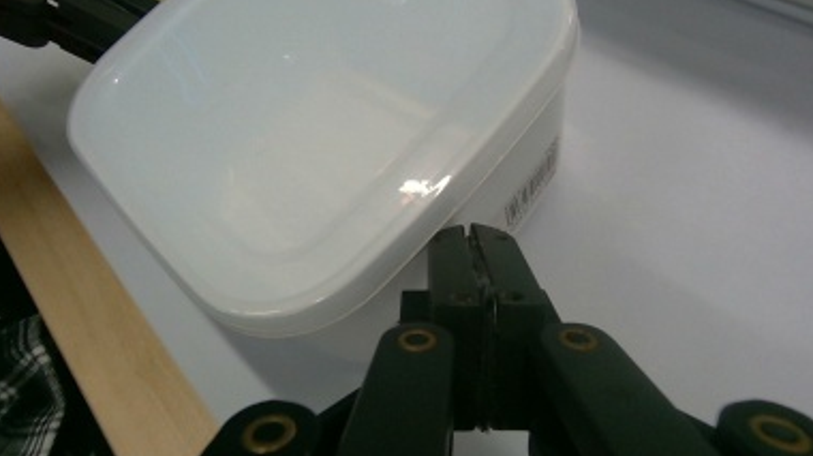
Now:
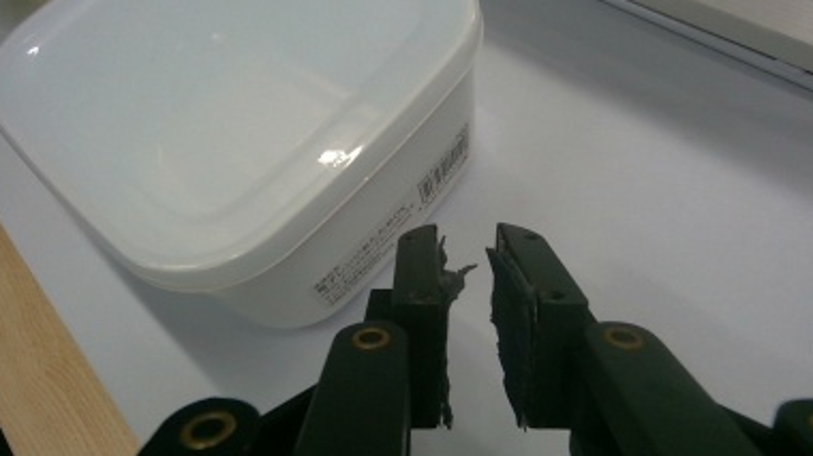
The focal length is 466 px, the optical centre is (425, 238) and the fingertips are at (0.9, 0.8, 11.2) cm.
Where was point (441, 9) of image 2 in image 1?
[539, 15]
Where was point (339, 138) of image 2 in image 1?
[425, 164]
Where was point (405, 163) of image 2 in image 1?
[494, 187]
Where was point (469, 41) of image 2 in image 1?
[566, 48]
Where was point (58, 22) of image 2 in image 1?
[139, 50]
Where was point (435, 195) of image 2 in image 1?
[521, 216]
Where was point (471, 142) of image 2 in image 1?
[559, 154]
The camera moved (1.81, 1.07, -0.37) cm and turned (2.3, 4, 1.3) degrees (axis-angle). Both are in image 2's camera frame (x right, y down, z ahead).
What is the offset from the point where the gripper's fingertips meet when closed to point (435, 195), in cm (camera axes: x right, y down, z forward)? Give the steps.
In image 1: (521, 216)
Lens distortion: small
Corrected for the turn = (521, 216) rotated by (-2.3, -4, -1.3) degrees = (487, 233)
Disparity in x = 487 − 435 = 52 px
Pixels from centre = 487 − 425 = 62 px
Depth = (focal length × move right − pixels from centre × move ahead) ÷ disparity = (466 × 1.81 − 62 × (-0.37)) ÷ 52 = (843.46 − (-22.94)) ÷ 52 = 866.4 ÷ 52 = 16.7 cm
Right of the camera = (x − centre x) × depth ÷ focal length = (435 − 425) × 16.7 ÷ 466 = 0.4 cm
Down from the camera = (y − centre y) × depth ÷ focal length = (195 − 238) × 16.7 ÷ 466 = -1.5 cm
Offset = (right, down, depth) − fingertips = (0.4, -1.5, 16.7) − (0.9, 0.8, 11.2) = (-0.5, -2.3, 5.5) cm
Between the fingers? no
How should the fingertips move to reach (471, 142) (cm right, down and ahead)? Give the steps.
In image 1: (559, 154)
Lens distortion: small
Corrected for the turn = (559, 154) rotated by (-2.3, -4, -1.3) degrees = (522, 172)
Disparity in x = 522 − 471 = 51 px
Pixels from centre = 522 − 425 = 97 px
Depth = (focal length × move right − pixels from centre × move ahead) ÷ disparity = (466 × 1.81 − 97 × (-0.37)) ÷ 51 = (843.46 − (-35.89)) ÷ 51 = 879.35 ÷ 51 = 17.2 cm
Right of the camera = (x − centre x) × depth ÷ focal length = (471 − 425) × 17.2 ÷ 466 = 1.7 cm
Down from the camera = (y − centre y) × depth ÷ focal length = (142 − 238) × 17.2 ÷ 466 = -3.5 cm
Offset = (right, down, depth) − fingertips = (1.7, -3.5, 17.2) − (0.9, 0.8, 11.2) = (0.8, -4.3, 6.0) cm
Between the fingers? no
